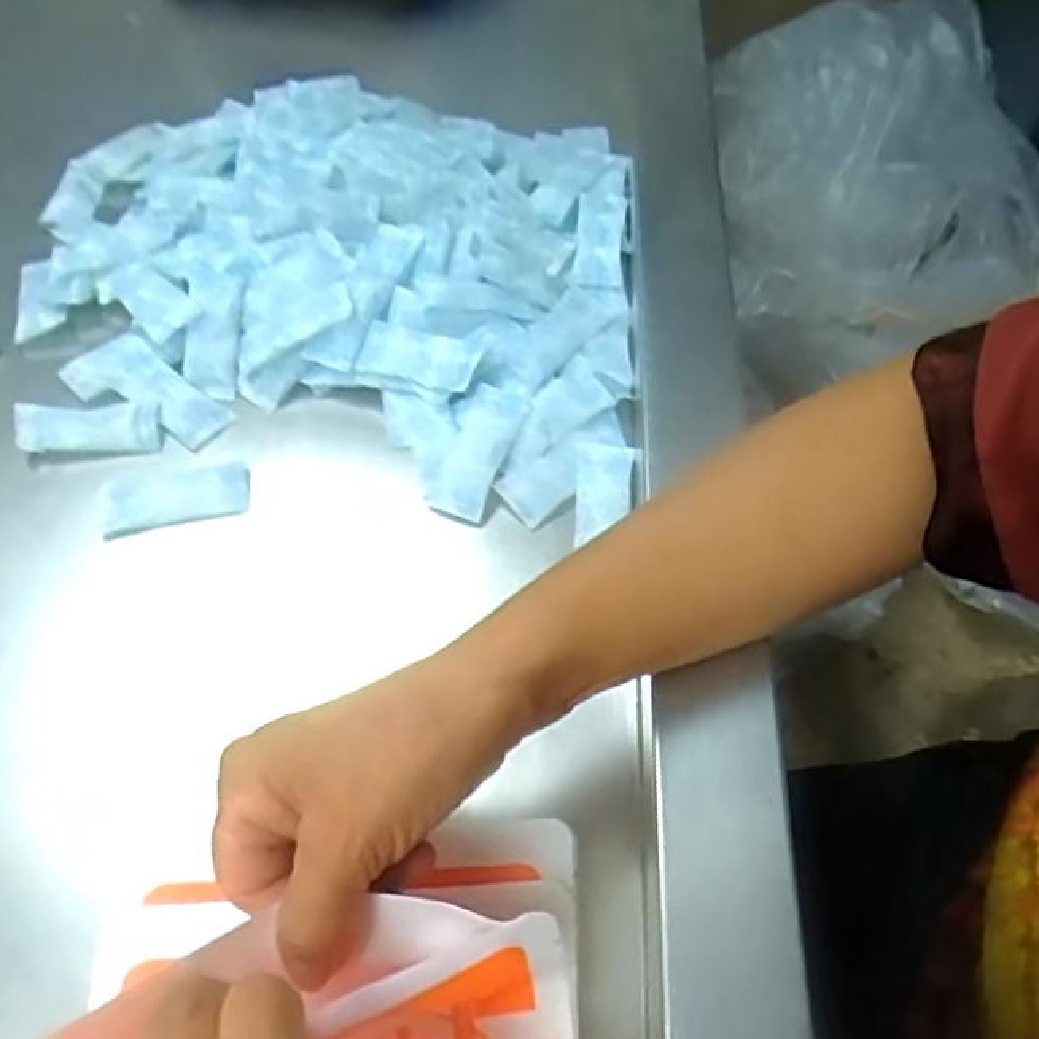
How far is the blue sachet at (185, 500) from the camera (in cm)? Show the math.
Edge pixels: (103, 506), (250, 478)
Actual size ~ 7.2 cm
Size in the image = sqrt((250 - 103)**2 + (506 - 478)**2) = 150 px
Focal length ~ 900 px
Depth = focal length * actual size / size in the image = 900 * 7.2 / 150 = 43.2 cm
